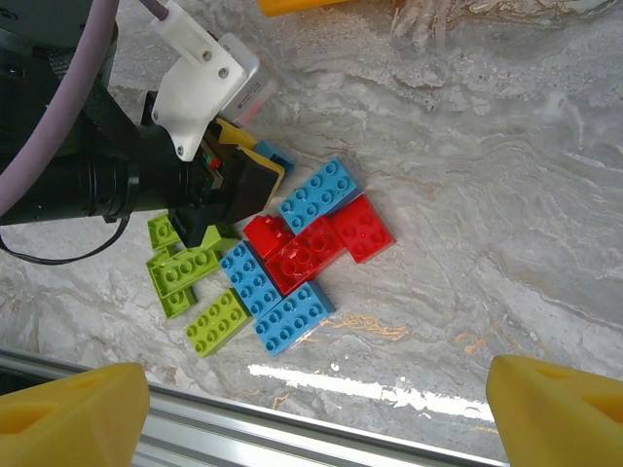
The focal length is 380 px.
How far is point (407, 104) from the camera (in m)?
0.298
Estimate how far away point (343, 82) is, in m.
0.322
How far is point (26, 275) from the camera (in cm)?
47.6
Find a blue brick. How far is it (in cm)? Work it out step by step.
Location: (332, 189)
Edges: (288, 223), (349, 174)
Apparent size = √((349 - 288)² + (223 - 174)²) = 78 px
Real size ≈ 6.3 cm
Depth = focal length × real size / apparent size = 380 × 6.3 / 78 = 30.7 cm
